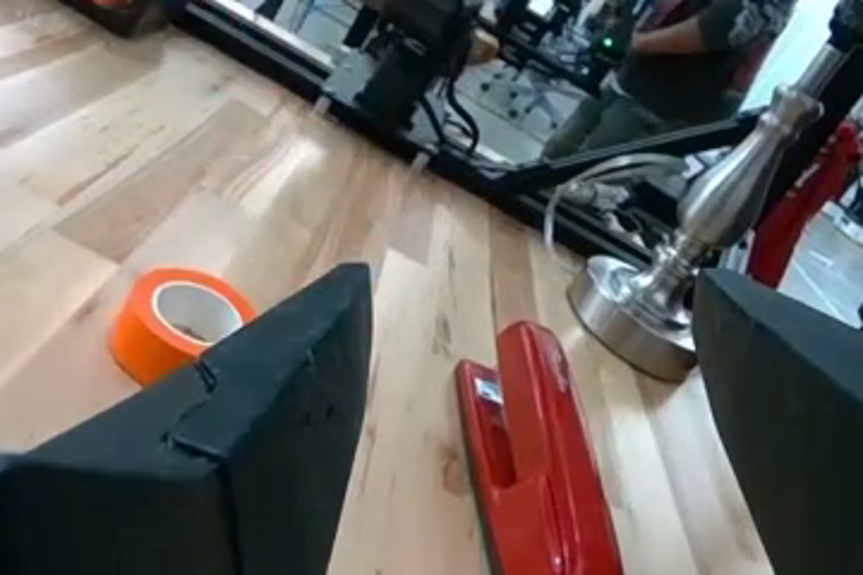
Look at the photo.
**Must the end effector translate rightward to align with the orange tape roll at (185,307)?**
No.

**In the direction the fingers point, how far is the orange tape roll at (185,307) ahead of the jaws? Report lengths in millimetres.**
The orange tape roll at (185,307): 226 millimetres.

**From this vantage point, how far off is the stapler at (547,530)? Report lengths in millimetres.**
About 339 millimetres.

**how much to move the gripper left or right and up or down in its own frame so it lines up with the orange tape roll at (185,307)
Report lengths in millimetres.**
It's 143 millimetres to the left and 126 millimetres down in the gripper's frame.

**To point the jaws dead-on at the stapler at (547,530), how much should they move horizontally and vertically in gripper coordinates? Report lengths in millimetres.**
To center the stapler at (547,530) on the tool axis, the gripper moves 25 millimetres to the right and 205 millimetres down.

